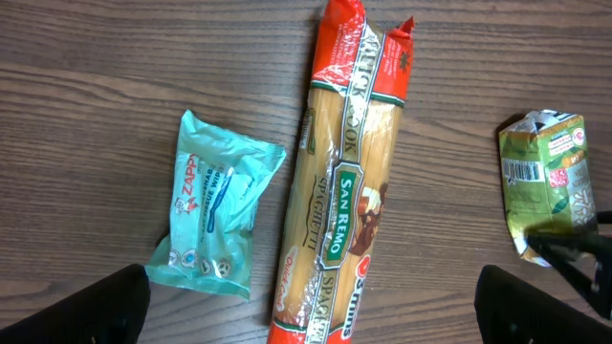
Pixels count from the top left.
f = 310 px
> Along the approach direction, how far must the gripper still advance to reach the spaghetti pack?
Something like 12.6 cm.
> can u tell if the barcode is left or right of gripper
For the barcode, it's right.
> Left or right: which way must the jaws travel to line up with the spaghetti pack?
Going by the photo, right.
